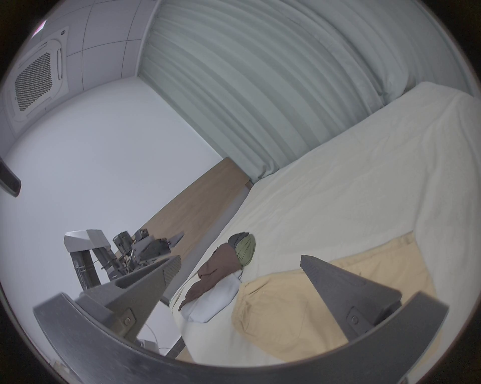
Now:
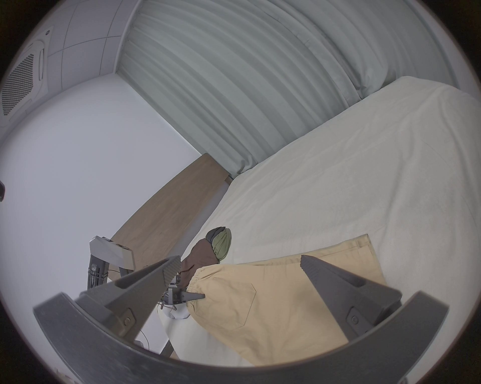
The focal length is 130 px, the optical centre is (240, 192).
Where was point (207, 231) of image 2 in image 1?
[229, 235]
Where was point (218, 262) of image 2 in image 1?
[242, 267]
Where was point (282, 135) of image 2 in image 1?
[305, 141]
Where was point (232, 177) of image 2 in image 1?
[253, 182]
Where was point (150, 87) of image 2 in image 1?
[173, 91]
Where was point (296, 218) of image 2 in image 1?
[326, 227]
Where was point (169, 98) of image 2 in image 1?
[191, 102]
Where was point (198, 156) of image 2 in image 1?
[219, 160]
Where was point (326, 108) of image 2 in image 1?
[350, 115]
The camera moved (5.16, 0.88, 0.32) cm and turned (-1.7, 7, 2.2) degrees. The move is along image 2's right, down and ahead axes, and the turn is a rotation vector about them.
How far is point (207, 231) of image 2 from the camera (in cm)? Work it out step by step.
In image 1: (229, 235)
Lens distortion: small
Without the rotation = (229, 235) rotated by (1.7, -7, -2.2) degrees = (215, 232)
Disparity in x = 215 - 207 = 8 px, too small to triangulate
Depth by eye ≈ 88.8 cm
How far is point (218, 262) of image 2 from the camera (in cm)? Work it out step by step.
In image 1: (242, 267)
Lens distortion: too large to triangulate
Depth by eye ≈ 51.8 cm
